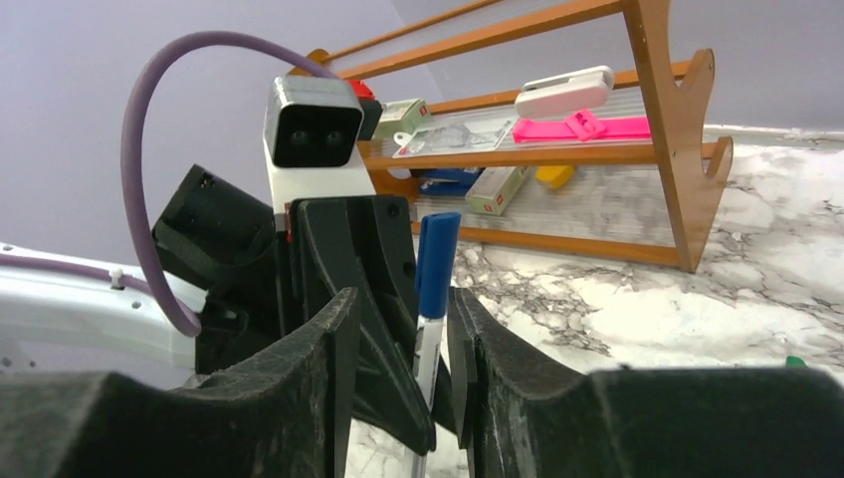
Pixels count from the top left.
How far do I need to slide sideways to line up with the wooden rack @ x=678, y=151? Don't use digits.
twenty-two centimetres to the right
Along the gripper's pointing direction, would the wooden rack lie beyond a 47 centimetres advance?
nope
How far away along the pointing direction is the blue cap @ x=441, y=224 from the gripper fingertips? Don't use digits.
two centimetres
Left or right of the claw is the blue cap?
right
